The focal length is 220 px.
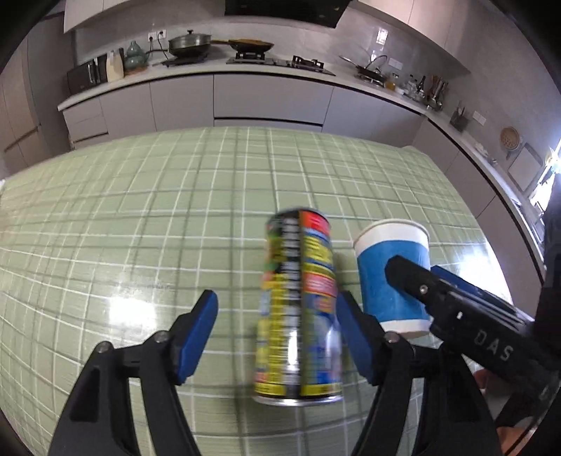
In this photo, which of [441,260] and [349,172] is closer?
[441,260]

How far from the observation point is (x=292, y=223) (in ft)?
0.488

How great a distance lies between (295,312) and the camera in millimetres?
115

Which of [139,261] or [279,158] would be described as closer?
[139,261]

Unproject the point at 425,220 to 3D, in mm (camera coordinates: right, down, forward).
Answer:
(214, -27, 254)

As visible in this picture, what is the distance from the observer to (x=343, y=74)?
1226 millimetres

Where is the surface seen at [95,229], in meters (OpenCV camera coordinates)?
(-0.198, -0.011, 0.176)

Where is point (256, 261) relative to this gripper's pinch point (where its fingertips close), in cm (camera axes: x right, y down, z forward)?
(-1.6, -1.6, 5.3)

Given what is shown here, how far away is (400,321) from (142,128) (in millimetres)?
1677

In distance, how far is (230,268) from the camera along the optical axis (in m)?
0.176

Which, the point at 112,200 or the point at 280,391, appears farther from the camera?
the point at 112,200

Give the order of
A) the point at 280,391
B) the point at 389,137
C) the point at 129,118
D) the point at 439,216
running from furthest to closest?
the point at 389,137, the point at 129,118, the point at 439,216, the point at 280,391

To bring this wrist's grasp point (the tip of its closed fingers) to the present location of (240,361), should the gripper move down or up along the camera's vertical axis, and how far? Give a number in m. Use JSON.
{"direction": "down", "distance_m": 0.052}

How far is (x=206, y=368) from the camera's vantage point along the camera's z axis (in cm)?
12.7

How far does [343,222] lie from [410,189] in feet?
0.559

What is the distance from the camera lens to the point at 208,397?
115mm

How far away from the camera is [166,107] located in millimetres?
1079

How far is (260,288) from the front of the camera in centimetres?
17.0

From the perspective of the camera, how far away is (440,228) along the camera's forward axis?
0.825ft

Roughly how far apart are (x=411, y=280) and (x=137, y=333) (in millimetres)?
191

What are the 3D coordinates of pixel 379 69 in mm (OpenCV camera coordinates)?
(881, -1432, 1230)

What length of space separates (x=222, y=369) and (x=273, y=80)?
1404 mm

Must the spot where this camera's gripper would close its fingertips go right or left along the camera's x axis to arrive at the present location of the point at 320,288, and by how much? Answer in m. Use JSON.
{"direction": "right", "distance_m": 0.027}

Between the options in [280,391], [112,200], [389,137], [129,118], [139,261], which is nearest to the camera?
[280,391]

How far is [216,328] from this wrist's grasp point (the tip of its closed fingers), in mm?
56

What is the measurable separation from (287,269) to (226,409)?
0.357 ft

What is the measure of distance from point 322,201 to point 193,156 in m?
0.179
